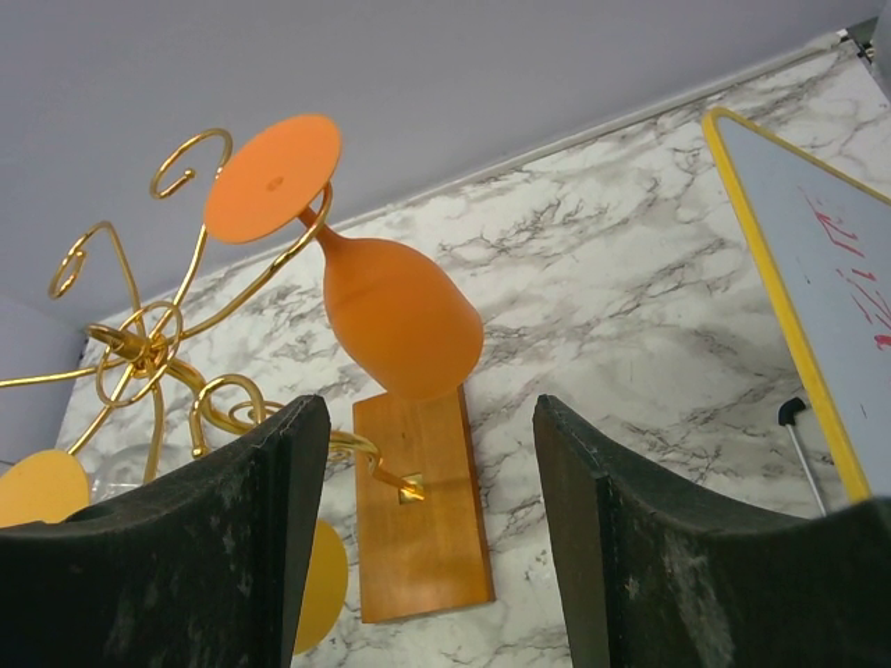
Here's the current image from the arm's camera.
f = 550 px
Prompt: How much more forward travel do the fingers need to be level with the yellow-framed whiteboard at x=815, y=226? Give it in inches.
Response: 5.6 in

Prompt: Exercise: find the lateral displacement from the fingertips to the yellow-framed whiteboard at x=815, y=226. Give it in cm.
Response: 19.6 cm to the right

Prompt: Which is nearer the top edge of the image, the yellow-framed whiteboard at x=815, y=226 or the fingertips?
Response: the yellow-framed whiteboard at x=815, y=226

